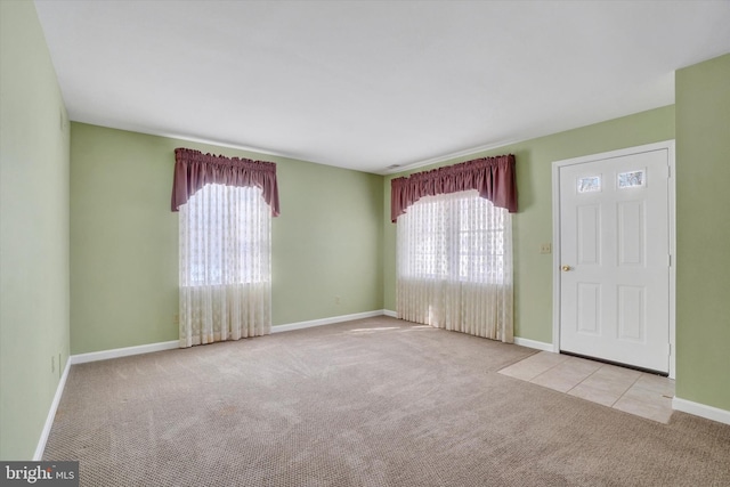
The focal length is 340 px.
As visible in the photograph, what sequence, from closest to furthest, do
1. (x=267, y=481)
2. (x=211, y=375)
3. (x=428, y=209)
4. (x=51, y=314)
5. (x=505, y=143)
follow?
(x=267, y=481)
(x=51, y=314)
(x=211, y=375)
(x=505, y=143)
(x=428, y=209)

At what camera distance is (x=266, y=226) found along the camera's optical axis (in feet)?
16.0

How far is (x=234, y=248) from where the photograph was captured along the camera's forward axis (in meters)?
4.57

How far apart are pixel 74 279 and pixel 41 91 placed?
7.38ft

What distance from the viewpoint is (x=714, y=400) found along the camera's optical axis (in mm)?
2447

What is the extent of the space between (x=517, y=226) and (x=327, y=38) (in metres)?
3.34

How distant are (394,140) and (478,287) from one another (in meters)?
2.33

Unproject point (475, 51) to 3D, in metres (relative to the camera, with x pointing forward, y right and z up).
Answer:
(2.34, 0.76, 1.32)

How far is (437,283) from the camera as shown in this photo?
5.32 metres

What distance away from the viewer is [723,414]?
240cm

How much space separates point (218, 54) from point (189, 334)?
3273 millimetres

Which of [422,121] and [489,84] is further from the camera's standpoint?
[422,121]

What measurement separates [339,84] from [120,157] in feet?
9.24

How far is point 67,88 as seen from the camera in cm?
290

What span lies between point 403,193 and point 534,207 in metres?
2.19

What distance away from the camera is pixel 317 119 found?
11.8 ft

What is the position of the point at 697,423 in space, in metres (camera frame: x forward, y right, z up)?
(2.40, 2.35, -1.27)

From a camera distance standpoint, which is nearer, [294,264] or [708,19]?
[708,19]

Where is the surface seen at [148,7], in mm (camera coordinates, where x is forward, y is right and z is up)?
(1923, -1225, 1338)

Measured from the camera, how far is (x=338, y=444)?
216 cm

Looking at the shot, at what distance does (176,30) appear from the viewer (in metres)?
2.12

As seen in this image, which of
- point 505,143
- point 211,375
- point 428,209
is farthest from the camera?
point 428,209

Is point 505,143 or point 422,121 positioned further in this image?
point 505,143
